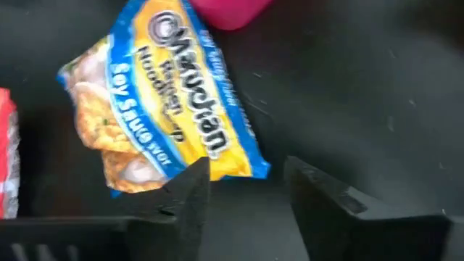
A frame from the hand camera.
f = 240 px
Which horizontal and vertical shift centers the end effector on the blue-and-yellow packet at column 170, row 109? Roughly is fine.
5 cm to the left, 2 cm up
How far should I advance the hand so its fingertips are level with the blue-and-yellow packet at column 170, row 109? Roughly is fine.
4 cm
